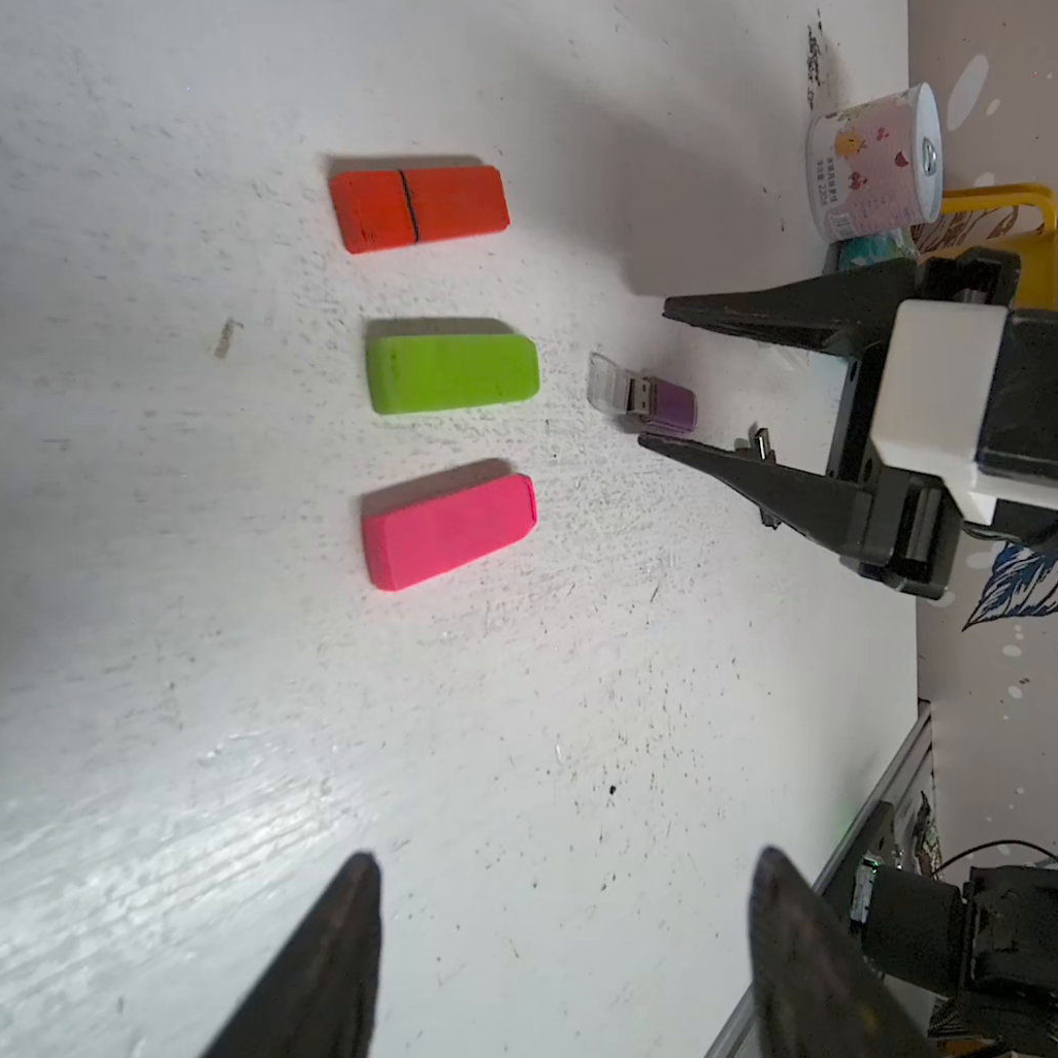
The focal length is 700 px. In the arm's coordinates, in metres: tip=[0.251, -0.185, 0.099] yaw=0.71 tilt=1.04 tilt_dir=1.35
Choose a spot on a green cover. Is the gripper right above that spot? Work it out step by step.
Green cover: at (426, 373)
Going straight down, the gripper lands at: (236, 762)
Gap right in the picture ≈ 0.041 m
Gap up in the picture ≈ 0.082 m
Picture right, in the arm's axes = (cos(yaw), sin(yaw)) = (cos(0.71), sin(0.71)) = (0.758, 0.652)
Picture up, in the arm's axes = (-sin(yaw), cos(yaw)) = (-0.652, 0.758)
Move = gap right × picture right + gap up × picture up = 0.041 × (0.758, 0.652) + 0.082 × (-0.652, 0.758) = (-0.022, 0.089) m
New position = tip + move = (0.251, -0.185) + (-0.022, 0.089) = (0.229, -0.096) m
Length of the move = √((-0.022)² + 0.089²) = 0.092 m
Lined up (within 0.02 m)? 0.092 ≥ 0.02, so no
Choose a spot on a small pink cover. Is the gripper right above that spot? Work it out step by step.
Small pink cover: at (433, 536)
Going straight down, the gripper lands at: (236, 762)
Gap right in the picture ≈ 0.045 m
Gap up in the picture ≈ 0.045 m
Picture right, in the arm's axes = (cos(yaw), sin(yaw)) = (cos(0.71), sin(0.71)) = (0.758, 0.652)
Picture up, in the arm's axes = (-sin(yaw), cos(yaw)) = (-0.652, 0.758)
Move = gap right × picture right + gap up × picture up = 0.045 × (0.758, 0.652) + 0.045 × (-0.652, 0.758) = (0.005, 0.063) m
New position = tip + move = (0.251, -0.185) + (0.005, 0.063) = (0.256, -0.122) m
Length of the move = √(0.005² + 0.063²) = 0.063 m
Lined up (within 0.02 m)? 0.063 ≥ 0.02, so no
